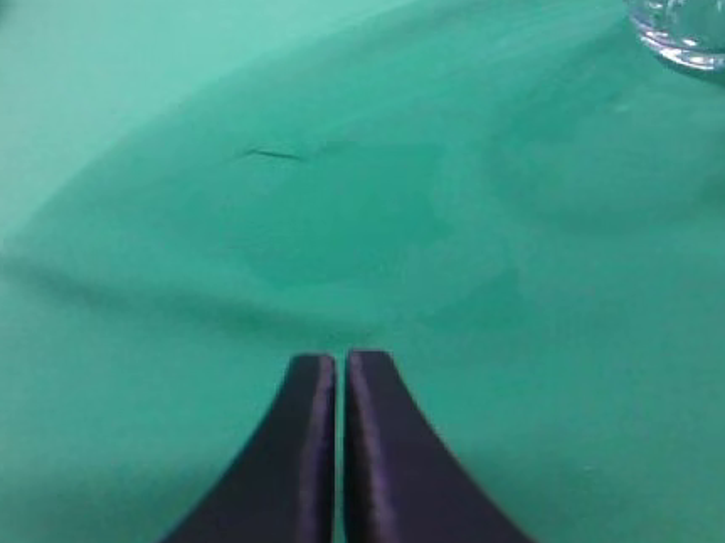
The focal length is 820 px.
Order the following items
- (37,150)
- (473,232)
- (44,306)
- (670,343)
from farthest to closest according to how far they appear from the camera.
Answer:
(37,150) > (44,306) > (473,232) > (670,343)

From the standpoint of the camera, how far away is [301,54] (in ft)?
1.337

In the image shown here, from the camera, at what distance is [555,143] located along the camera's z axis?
0.312 m

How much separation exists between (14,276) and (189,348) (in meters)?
0.117

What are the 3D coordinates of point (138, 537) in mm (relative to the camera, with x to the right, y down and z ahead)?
(-69, 81, 261)

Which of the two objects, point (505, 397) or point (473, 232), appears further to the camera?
point (473, 232)

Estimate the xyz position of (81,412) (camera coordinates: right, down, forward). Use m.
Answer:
(-0.102, 0.051, 0.303)

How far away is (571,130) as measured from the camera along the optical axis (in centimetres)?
31.3

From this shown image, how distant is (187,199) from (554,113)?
16.2 centimetres

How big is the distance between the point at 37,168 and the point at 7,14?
8.15 inches

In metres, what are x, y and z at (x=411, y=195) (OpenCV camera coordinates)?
(0.019, -0.030, 0.322)

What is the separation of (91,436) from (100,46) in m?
0.282

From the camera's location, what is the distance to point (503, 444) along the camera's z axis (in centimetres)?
24.0

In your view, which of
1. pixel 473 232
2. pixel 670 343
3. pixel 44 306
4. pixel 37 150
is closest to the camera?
pixel 670 343

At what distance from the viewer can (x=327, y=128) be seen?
36.6 cm

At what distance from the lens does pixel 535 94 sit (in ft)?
1.092

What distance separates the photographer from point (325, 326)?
0.294m

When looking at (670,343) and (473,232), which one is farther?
(473,232)

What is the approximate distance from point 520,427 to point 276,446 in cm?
16.2

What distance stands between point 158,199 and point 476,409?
18.9 centimetres

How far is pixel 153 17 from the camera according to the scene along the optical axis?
19.22 inches

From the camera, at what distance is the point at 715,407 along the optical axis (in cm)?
22.7

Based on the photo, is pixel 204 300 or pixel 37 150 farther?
pixel 37 150
